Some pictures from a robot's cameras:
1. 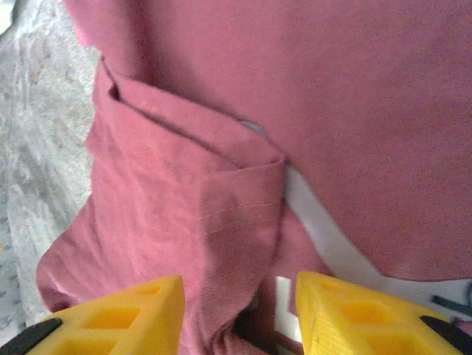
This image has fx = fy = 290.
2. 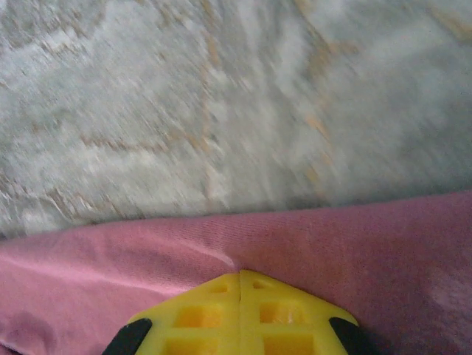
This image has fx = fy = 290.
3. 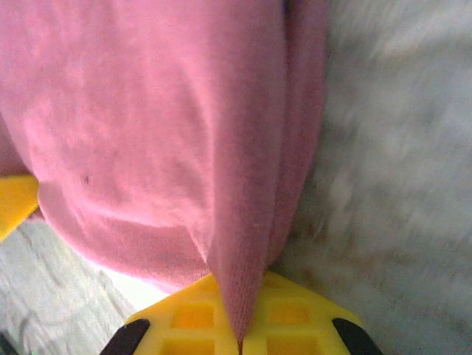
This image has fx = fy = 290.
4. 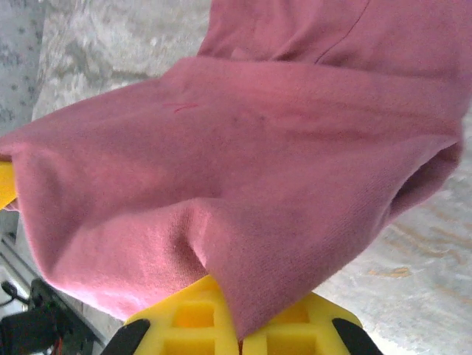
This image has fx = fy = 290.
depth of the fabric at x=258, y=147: 0.183m.
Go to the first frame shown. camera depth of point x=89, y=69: 0.184m.
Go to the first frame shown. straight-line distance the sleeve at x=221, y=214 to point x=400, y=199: 0.057m.
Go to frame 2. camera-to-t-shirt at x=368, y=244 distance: 0.068m.
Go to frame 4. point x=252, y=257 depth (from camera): 0.071m.
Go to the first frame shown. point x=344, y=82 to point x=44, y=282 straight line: 0.243m.
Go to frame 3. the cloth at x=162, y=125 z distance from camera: 0.096m.
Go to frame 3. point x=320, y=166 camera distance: 0.074m.
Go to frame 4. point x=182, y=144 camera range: 0.176m.
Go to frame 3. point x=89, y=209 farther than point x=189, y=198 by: 0.038m.
